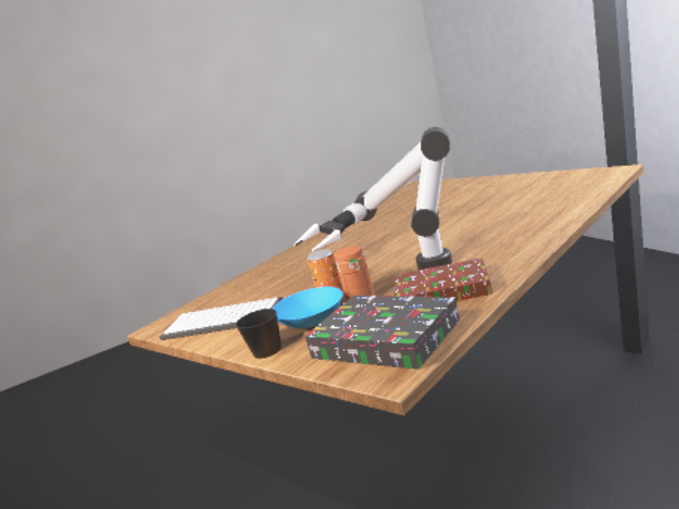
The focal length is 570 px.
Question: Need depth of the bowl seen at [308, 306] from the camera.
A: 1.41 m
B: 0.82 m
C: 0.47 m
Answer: A

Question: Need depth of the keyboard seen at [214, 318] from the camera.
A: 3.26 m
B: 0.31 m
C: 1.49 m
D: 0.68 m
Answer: C

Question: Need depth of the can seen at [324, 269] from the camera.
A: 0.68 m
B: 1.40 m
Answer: B

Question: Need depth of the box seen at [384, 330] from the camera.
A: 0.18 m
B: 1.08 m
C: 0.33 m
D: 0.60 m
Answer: B

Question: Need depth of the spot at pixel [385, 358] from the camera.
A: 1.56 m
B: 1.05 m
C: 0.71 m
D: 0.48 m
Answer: B

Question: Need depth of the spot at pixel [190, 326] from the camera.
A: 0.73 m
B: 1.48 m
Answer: B

